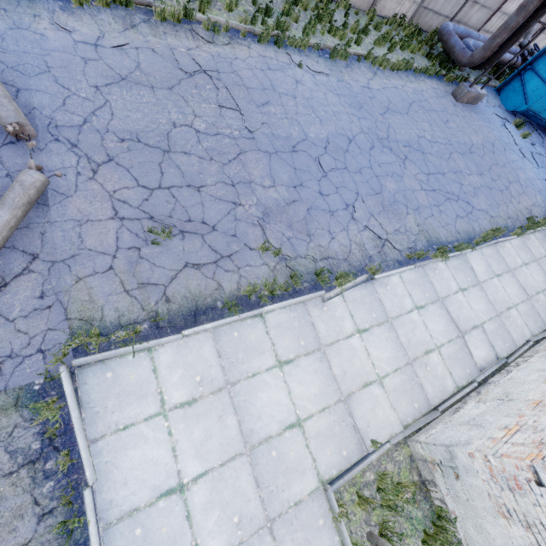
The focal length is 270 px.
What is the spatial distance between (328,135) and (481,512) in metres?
9.05

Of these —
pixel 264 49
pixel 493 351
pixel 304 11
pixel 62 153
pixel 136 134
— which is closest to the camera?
pixel 62 153

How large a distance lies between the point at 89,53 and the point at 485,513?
38.2 ft

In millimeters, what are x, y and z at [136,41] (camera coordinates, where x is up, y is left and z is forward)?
(5860, 3442, 6906)

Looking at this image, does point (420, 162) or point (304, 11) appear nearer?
point (420, 162)

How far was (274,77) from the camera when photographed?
27.8ft

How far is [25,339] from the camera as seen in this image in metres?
3.82

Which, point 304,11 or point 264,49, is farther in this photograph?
point 304,11

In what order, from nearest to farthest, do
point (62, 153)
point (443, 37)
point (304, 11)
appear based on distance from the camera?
1. point (62, 153)
2. point (304, 11)
3. point (443, 37)

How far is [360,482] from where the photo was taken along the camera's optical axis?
4711mm

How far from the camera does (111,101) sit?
19.4 ft

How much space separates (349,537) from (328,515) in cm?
43

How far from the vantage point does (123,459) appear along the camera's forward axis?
12.2 ft

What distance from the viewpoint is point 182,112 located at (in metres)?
6.54

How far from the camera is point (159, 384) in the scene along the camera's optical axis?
165 inches

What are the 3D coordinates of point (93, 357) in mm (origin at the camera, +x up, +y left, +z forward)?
(-1204, 2572, 3910)

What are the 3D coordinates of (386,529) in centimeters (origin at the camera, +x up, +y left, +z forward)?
(-415, -183, 442)

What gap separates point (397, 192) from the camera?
8477mm

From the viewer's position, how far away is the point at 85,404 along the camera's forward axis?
379 cm

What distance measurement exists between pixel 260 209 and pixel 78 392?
4.65 metres

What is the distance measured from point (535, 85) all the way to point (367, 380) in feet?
61.4

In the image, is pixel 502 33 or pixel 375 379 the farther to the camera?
pixel 502 33

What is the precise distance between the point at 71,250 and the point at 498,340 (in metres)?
10.2
